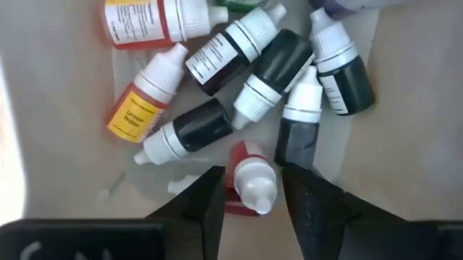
In the tool frame, the white cap seen at (302, 107) is offset from the fingertips by two centimetres to the right, three centimetres up and one centimetre forward.
